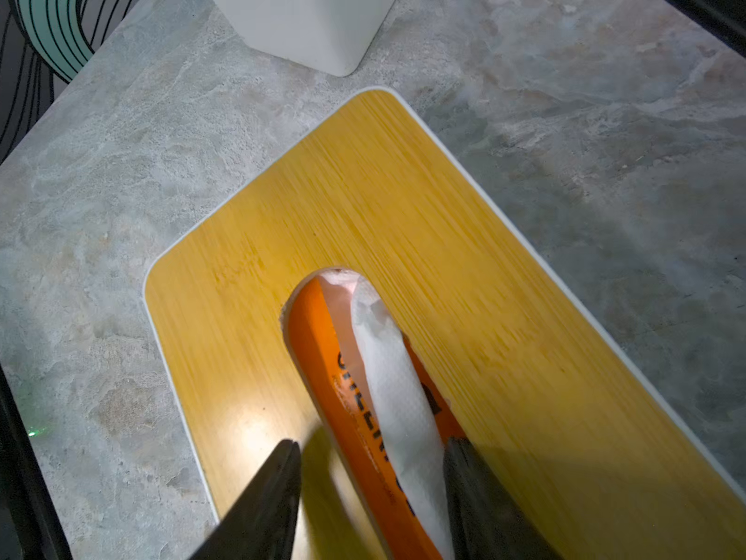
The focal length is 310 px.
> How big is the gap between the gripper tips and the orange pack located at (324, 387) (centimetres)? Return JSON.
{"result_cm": 2.4}
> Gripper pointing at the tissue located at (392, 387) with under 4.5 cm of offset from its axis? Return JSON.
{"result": true}
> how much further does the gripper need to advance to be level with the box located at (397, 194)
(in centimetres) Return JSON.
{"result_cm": 5.0}
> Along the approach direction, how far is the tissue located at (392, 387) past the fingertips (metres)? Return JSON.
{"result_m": 0.006}
